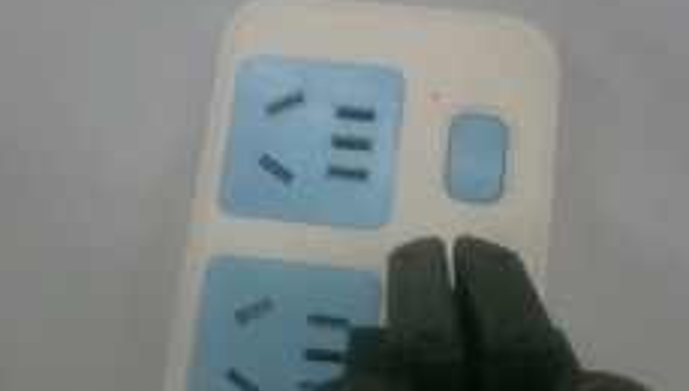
Q: depth from camera for the surface at (377, 215)
Tell me briefly.
A: The camera is 5.1 inches from the surface at (377, 215).
Q: I'd like the distance from the camera to the surface at (672, 383). Tell me briefly.
A: Looks like 5.6 inches.
Q: How big is the depth gap between the surface at (46, 61) and the surface at (494, 115)? Tell me briefly.
A: 1.7 inches more distance.
Q: the camera and the surface at (585, 190) less than 10 inches apart?
A: Yes
Q: How far into the scene is the surface at (145, 263), counting from the camera? Tell me briefly.
A: Looks like 6.3 inches.
Q: Distance between the surface at (494, 115) and the surface at (672, 383) please
Tell me briefly.
A: The distance is about 3.0 inches.
Q: How far off is the surface at (31, 28) from the surface at (585, 190)? Tell me briefly.
A: About 5.8 inches apart.
